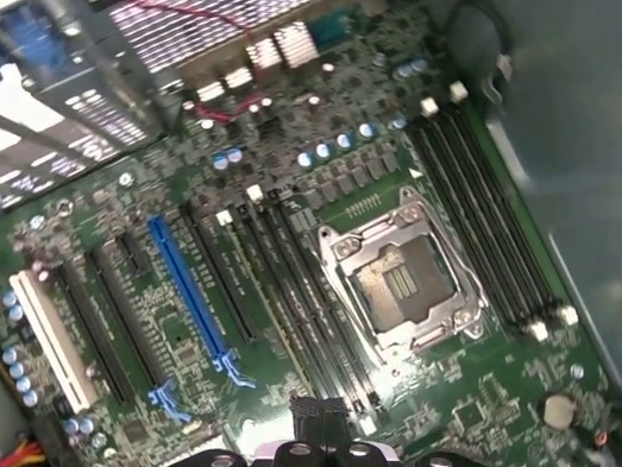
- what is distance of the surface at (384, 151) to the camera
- 29.1 cm
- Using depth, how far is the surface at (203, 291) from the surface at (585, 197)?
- 21.7 cm
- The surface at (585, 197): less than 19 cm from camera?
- no
